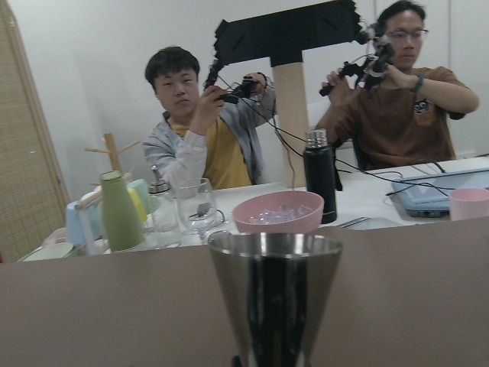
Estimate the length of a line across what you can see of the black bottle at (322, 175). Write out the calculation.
Physical size ≈ 7.0 cm
Edge pixels: (305, 177), (334, 175)
Apparent size = √((334 - 305)² + (177 - 175)²) = 29 px
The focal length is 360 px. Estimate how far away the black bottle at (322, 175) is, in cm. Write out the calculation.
Distance from the camera = focal length · physical size / apparent size = 360 · 7.0 / 29 = 86.9 cm
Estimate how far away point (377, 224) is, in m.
0.804
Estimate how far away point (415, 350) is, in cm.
31.9
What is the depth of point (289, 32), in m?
1.055
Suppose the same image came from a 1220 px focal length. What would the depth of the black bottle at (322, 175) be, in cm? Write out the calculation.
Distance from the camera = focal length · physical size / apparent size = 1220 · 7.0 / 29 = 294.5 cm
